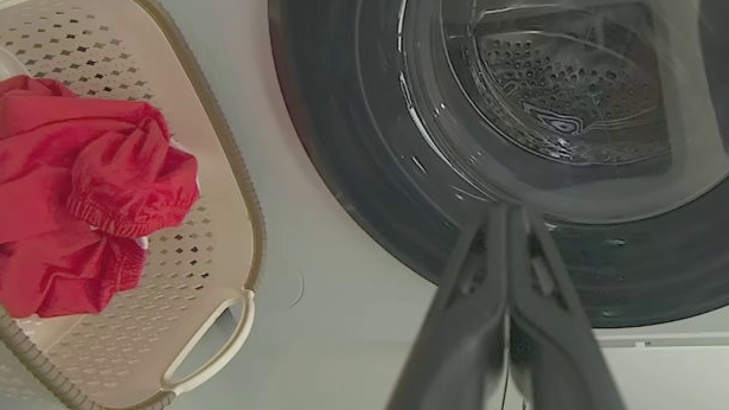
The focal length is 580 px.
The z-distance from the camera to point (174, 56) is 47.3 cm.
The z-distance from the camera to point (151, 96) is 48.7 cm.
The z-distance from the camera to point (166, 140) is 49.1 cm.
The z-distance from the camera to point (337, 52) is 42.2 cm.
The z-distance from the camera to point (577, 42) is 43.2 cm.
